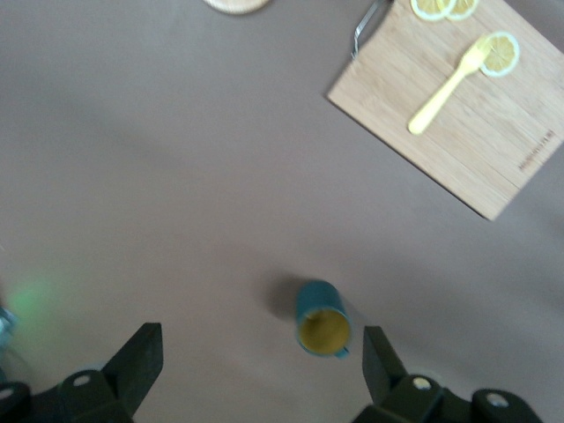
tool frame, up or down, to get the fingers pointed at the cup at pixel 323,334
down
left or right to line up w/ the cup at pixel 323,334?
right
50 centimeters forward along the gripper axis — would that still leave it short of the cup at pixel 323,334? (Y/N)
N
